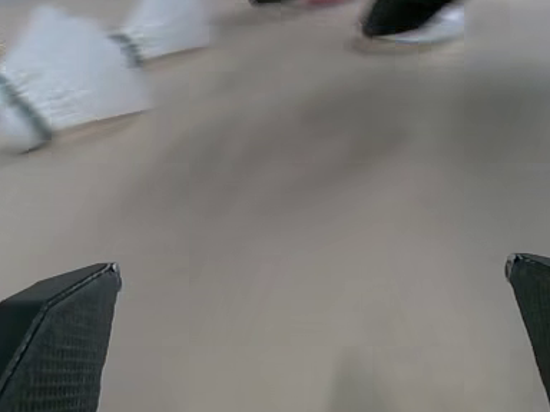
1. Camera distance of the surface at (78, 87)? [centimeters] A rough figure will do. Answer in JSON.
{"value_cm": 31}
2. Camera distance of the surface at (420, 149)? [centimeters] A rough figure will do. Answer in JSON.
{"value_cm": 24}
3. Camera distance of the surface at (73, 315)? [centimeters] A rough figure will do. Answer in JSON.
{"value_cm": 8}
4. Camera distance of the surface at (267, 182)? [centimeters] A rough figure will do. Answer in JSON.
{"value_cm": 24}
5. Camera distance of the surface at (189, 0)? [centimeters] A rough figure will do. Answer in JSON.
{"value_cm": 42}
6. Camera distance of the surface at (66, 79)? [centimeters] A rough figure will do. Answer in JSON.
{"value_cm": 31}
